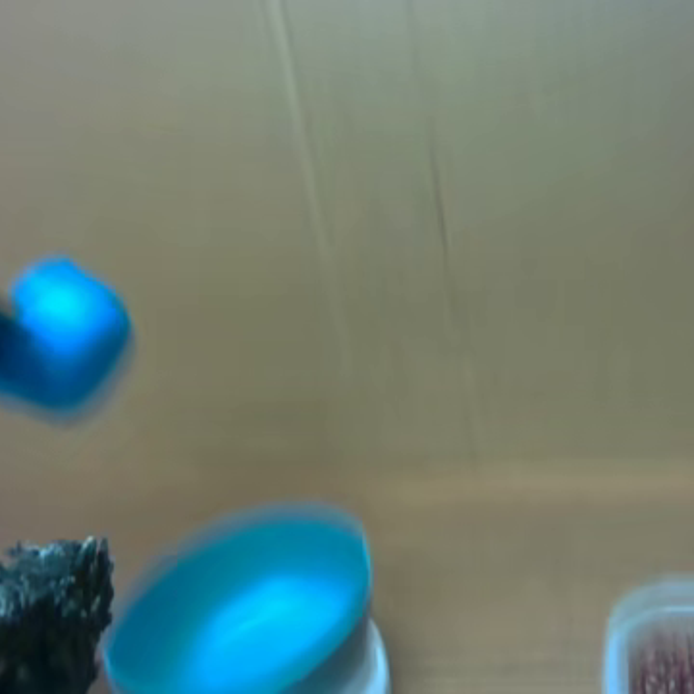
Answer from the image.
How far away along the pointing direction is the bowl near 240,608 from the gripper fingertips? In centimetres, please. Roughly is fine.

Roughly 27 cm

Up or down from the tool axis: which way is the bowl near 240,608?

Down

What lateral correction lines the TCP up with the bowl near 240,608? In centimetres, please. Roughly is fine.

14 cm to the left

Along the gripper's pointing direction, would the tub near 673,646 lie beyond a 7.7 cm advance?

Yes

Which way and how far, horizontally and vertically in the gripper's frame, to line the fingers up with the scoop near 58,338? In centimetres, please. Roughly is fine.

20 cm to the left; 7 cm down

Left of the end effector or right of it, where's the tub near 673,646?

Right

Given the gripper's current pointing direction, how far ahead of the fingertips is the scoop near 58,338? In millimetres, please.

Roughly 238 mm

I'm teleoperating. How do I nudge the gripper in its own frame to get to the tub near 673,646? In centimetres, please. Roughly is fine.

15 cm to the right; 25 cm down; 19 cm forward

